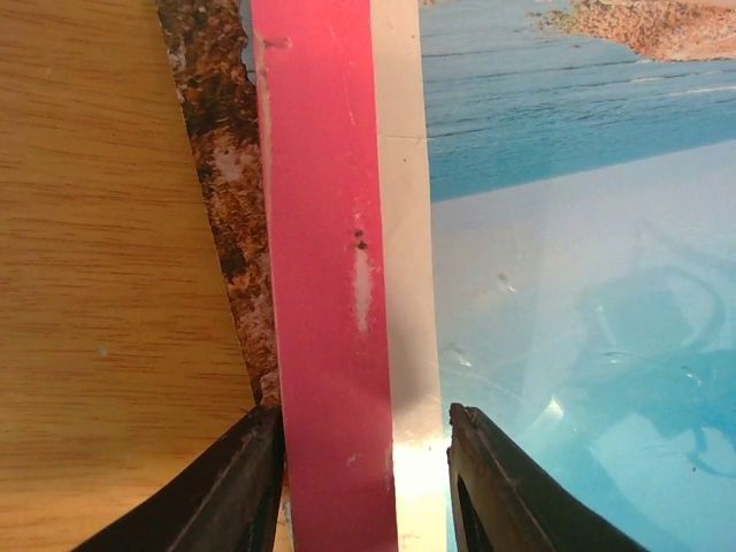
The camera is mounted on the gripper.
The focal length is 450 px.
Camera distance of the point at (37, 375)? 9.5 cm
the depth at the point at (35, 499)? 9.8 cm
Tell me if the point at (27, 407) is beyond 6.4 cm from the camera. yes
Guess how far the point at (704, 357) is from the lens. 13.5 cm
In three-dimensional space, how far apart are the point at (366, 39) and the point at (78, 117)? 6.1 cm
